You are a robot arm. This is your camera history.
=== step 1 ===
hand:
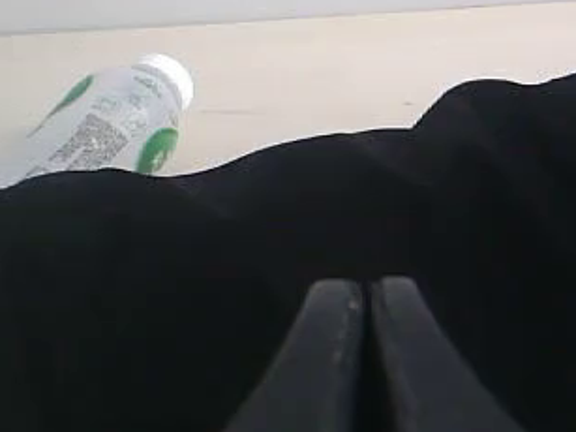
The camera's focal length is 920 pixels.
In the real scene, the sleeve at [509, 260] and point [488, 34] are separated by forty-two centimetres, point to point.
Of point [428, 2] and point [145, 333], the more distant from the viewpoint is point [428, 2].
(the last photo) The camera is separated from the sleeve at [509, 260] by twenty-seven centimetres.
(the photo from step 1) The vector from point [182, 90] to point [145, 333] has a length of twenty-eight centimetres.
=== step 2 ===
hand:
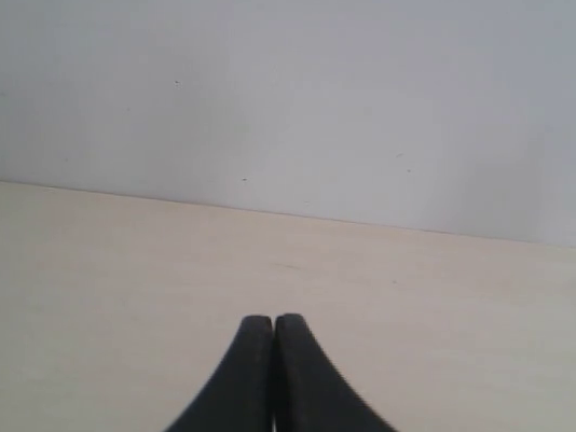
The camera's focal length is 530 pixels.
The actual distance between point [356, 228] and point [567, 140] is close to twenty-seven centimetres.
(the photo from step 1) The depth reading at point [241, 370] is twenty-six centimetres.
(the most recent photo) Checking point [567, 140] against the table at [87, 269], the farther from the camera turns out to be point [567, 140].
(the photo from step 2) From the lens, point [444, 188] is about seventy centimetres away.
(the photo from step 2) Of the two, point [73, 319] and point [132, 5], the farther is point [132, 5].
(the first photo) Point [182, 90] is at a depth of fifty-two centimetres.
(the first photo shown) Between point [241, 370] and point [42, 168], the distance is twenty centimetres.
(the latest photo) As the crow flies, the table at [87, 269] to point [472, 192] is forty-eight centimetres.
